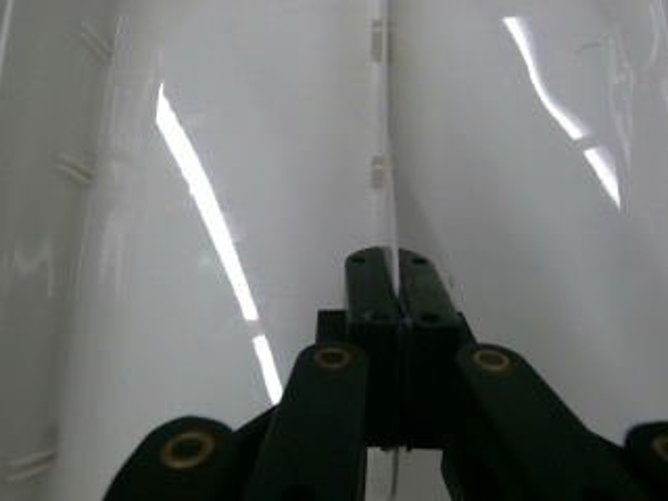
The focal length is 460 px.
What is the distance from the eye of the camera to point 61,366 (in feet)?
0.56

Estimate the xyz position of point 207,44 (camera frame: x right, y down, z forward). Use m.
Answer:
(-0.056, -0.091, 0.200)

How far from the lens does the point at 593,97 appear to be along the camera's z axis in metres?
0.18

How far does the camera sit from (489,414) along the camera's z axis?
6.1 cm

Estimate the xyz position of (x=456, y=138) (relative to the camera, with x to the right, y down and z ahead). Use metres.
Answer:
(0.049, -0.045, 0.182)

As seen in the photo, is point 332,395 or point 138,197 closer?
point 332,395

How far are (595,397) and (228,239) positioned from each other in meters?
0.15

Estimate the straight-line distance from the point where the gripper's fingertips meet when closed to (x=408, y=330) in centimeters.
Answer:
3.4

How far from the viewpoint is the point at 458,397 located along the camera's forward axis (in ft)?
0.24

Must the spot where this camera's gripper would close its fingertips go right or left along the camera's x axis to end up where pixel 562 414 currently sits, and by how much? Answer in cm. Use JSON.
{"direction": "right", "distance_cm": 2.1}

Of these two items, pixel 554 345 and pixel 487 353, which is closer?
pixel 487 353

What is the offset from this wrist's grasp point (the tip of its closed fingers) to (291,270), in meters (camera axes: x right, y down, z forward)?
(-0.027, 0.001, 0.067)

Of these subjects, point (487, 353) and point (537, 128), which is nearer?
point (487, 353)

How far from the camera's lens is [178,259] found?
18.2cm

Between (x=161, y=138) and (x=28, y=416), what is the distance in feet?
0.38

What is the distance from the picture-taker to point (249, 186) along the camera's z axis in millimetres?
187

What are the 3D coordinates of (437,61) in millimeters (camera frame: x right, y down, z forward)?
(43, -78, 187)

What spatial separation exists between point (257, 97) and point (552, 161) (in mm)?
123

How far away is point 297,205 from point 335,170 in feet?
0.07

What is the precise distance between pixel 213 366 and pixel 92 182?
0.302 ft

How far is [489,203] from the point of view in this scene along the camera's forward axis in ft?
0.58

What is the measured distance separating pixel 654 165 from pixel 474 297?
8.8 cm

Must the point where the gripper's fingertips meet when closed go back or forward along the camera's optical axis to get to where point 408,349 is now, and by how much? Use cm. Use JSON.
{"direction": "back", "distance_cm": 3.4}

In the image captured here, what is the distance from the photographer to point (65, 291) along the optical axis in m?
0.18

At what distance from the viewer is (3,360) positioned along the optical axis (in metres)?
0.15
